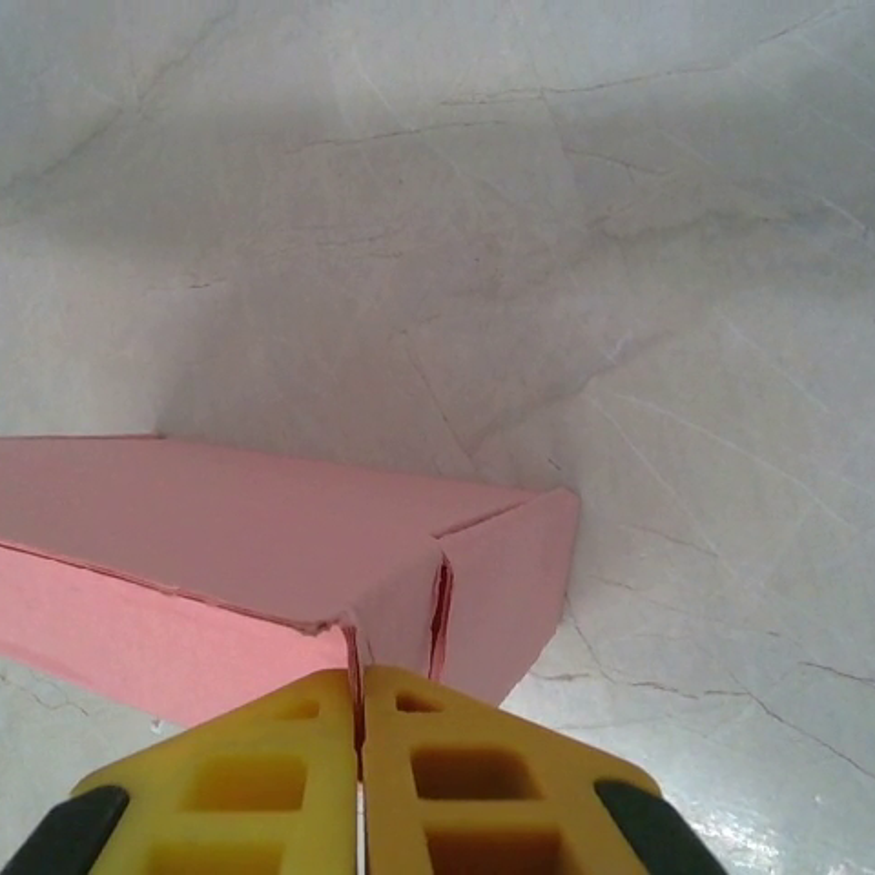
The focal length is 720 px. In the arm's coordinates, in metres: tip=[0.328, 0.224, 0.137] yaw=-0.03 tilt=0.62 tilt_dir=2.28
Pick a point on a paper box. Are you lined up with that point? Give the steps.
Paper box: pixel (179, 578)
Where the gripper would land if lowered straight down: (434, 646)
Error right in the picture ≈ -0.022 m
Error up in the picture ≈ 0.017 m
Picture right, in the arm's axes = (cos(yaw), sin(yaw)) = (cos(-0.03), sin(-0.03)) = (1.000, -0.030)
Picture up, in the arm's axes = (-sin(yaw), cos(yaw)) = (0.030, 1.000)
Move = error right × picture right + error up × picture up = -0.022 × (1.000, -0.030) + 0.017 × (0.030, 1.000) = (-0.021, 0.018) m
Target = tip + move = (0.328, 0.224) + (-0.021, 0.018) = (0.307, 0.242) m
Length of the move = √((-0.021)² + 0.018²) = 0.028 m
Lined up (within 0.02 m)? 0.028 ≥ 0.02, so no
